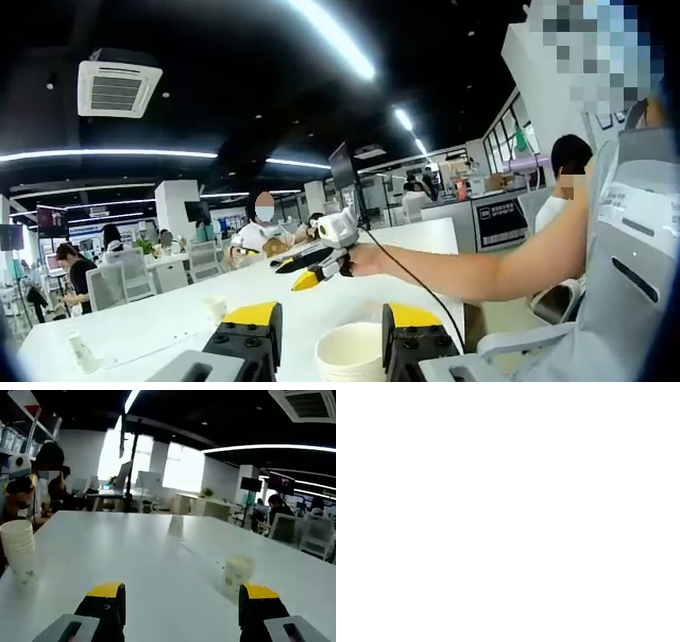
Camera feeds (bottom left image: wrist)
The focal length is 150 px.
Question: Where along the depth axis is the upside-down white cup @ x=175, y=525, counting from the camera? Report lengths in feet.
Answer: 2.1 feet.

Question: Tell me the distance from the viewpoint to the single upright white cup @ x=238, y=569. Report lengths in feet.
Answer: 0.8 feet.

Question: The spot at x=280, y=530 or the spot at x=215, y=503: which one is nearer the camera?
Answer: The spot at x=280, y=530.

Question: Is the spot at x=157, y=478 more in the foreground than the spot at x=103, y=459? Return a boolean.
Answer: False

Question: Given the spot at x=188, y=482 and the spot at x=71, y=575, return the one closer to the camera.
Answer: The spot at x=71, y=575.

